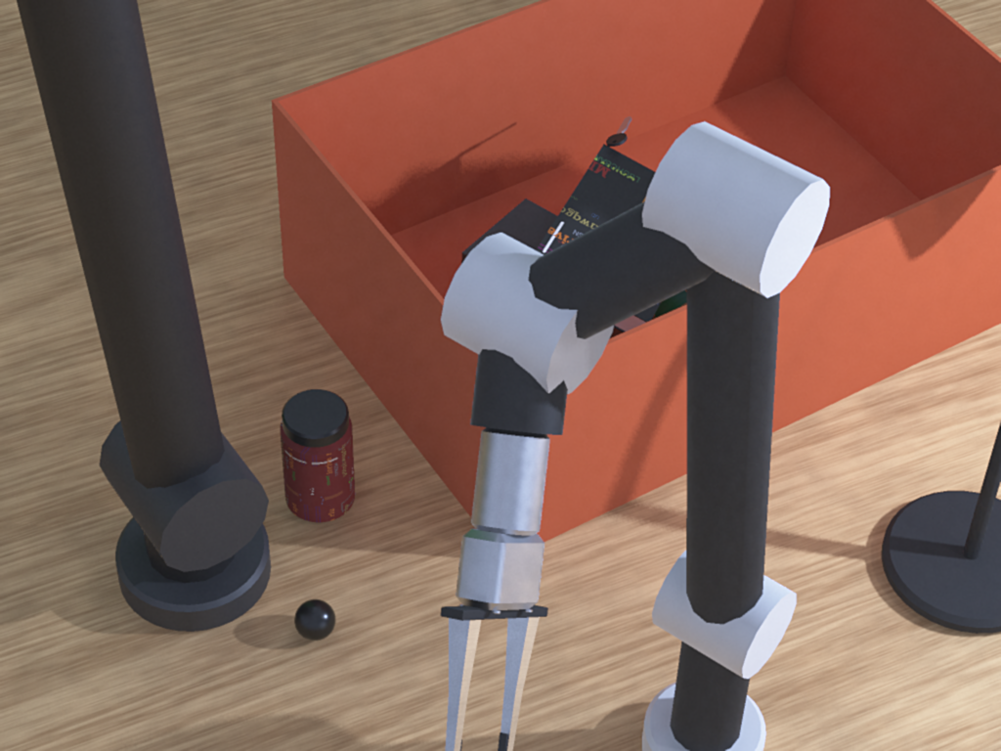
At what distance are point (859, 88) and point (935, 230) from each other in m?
0.344

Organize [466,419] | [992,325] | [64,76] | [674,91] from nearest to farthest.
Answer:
1. [64,76]
2. [466,419]
3. [992,325]
4. [674,91]

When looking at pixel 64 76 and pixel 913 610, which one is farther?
pixel 913 610

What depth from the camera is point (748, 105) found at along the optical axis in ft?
7.479

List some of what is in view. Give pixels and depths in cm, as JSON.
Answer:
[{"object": "key", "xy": [620, 134], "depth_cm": 201.8}, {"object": "jar", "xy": [318, 456], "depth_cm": 182.2}]

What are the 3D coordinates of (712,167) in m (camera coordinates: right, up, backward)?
(0.117, 0.115, -1.214)

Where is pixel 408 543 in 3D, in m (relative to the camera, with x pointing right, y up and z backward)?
(-0.079, -0.144, -1.881)

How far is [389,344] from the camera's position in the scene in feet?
6.275

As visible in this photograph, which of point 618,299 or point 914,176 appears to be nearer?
point 618,299

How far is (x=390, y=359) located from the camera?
1925mm

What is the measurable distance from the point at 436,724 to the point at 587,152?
2.289 ft

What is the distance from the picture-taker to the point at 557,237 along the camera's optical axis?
192.8 cm

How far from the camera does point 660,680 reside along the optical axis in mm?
1790

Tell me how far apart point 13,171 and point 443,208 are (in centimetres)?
43.5

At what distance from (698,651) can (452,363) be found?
1.112ft

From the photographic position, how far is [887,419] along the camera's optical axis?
1.990 meters

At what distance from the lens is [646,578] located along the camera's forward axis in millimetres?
1861

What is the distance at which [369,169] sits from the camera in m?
2.057
